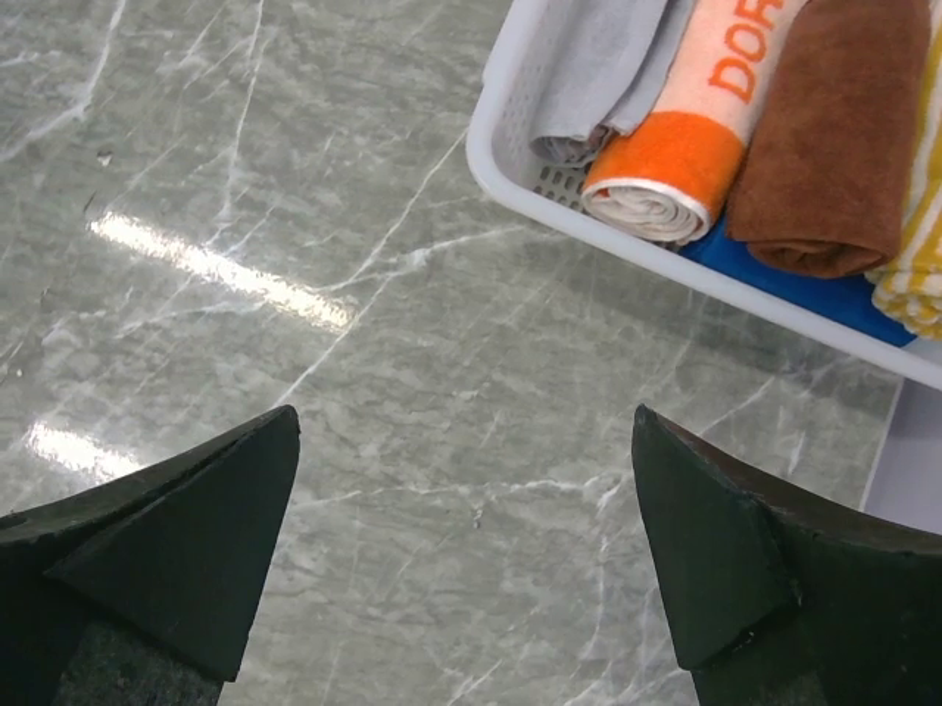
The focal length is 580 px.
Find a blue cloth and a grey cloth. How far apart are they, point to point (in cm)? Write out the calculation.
Blue cloth: pixel (842, 300), depth ~ 36.5 cm
Grey cloth: pixel (615, 55), depth ~ 36.3 cm
Offset in the image plane ~ 21.2 cm
Depth offset = 36.5 - 36.3 = 0.2 cm
Distance = sqrt(offset in the image plane**2 + depth offset**2) = sqrt(21.2**2 + 0.2**2) = 21.2 cm
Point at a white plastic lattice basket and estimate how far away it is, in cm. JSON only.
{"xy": [495, 153], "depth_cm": 32.8}
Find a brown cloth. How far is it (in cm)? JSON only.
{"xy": [819, 194], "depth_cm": 30.5}
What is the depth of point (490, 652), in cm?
39.5
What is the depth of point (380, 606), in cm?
39.4
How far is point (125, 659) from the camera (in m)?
0.080
